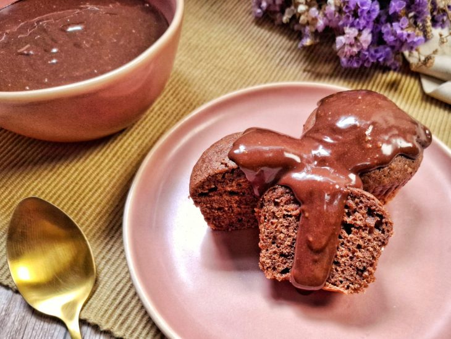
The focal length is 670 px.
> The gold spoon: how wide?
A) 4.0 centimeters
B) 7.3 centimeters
A) 4.0 centimeters
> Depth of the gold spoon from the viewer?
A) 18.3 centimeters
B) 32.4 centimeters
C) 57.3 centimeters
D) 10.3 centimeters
B) 32.4 centimeters
